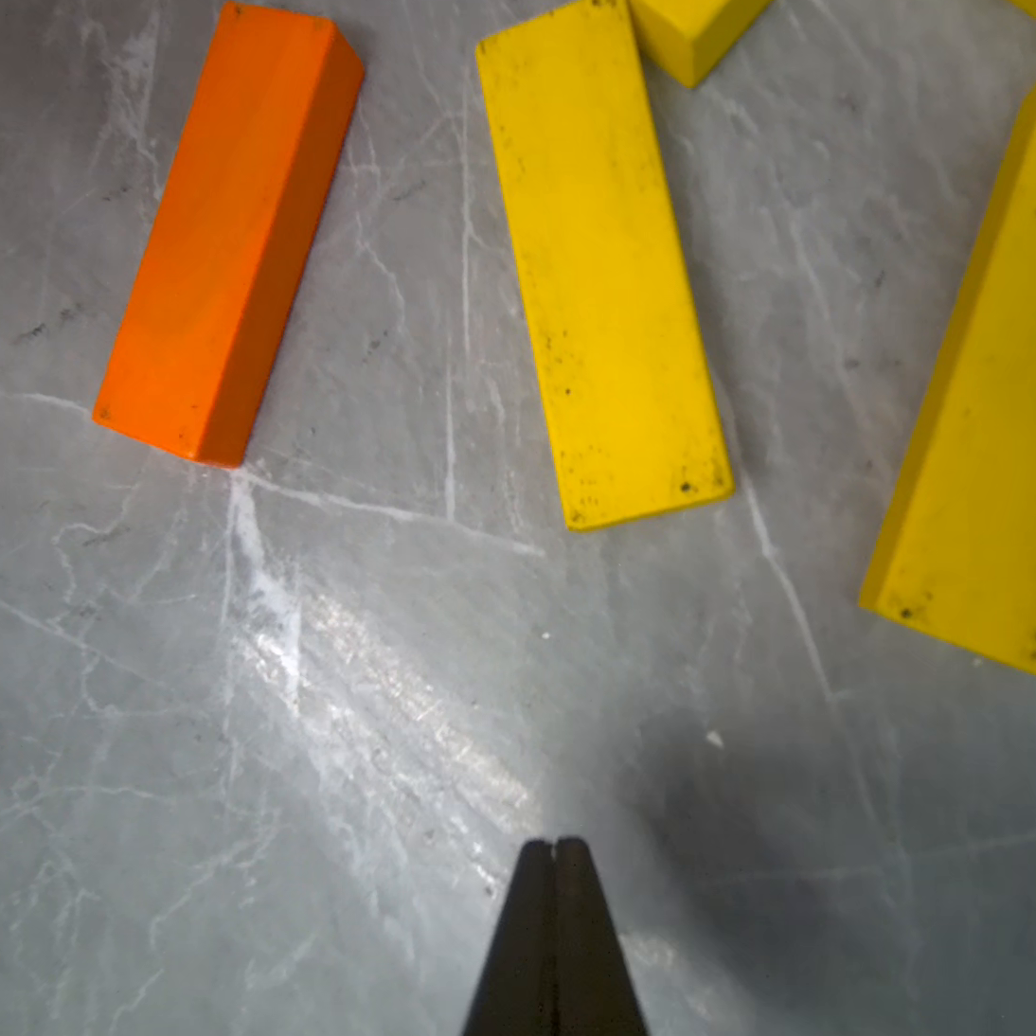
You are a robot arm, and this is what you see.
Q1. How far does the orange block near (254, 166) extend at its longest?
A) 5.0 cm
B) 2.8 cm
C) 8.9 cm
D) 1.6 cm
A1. C)

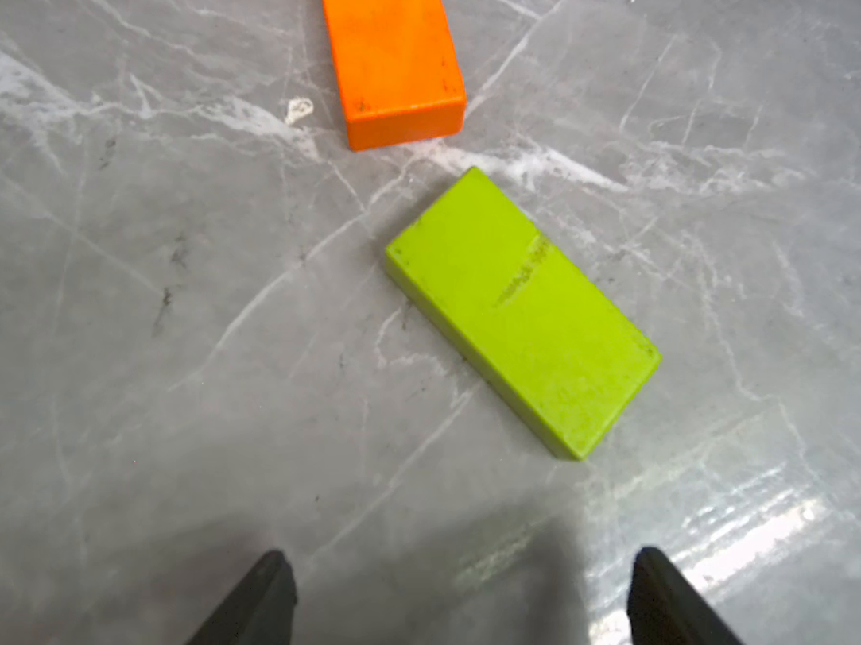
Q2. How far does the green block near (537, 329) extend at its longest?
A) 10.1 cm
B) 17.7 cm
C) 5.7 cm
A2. C)

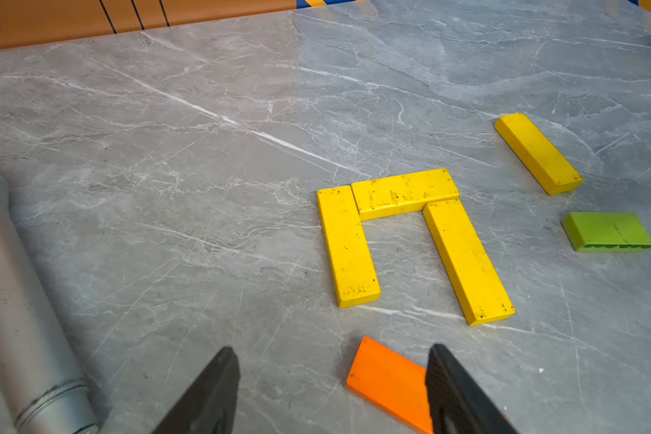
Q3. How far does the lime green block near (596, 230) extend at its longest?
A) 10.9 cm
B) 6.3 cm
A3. B)

